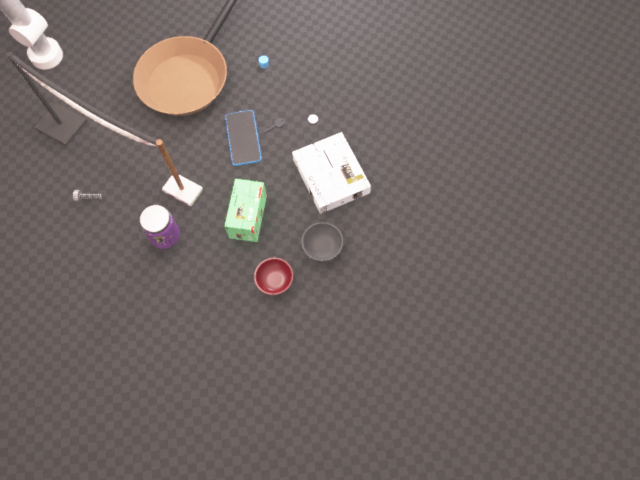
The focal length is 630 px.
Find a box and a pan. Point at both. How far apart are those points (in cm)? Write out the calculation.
Box: pixel (246, 210), depth ≈ 144.4 cm
Pan: pixel (182, 72), depth ≈ 167.5 cm
Offset in the image plane ≈ 42.3 cm
Depth offset = 167.5 − 144.4 = 23.1 cm
Total distance = √(offset in the image plane² + depth offset²) = √(42.3² + 23.1²) = 48.2 cm
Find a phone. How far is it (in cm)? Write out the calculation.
Location: (243, 138)
Edges: (229, 140), (257, 135)
Apparent size = √((257 − 229)² + (140 − 135)²) = 28 px
Physical size ≈ 7.0 cm
Distance = focal length × physical size ÷ apparent size = 630 × 7.0 ÷ 28 = 157.5 cm
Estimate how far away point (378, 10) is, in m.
1.743
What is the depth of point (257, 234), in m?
1.481
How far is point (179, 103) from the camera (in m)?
1.639
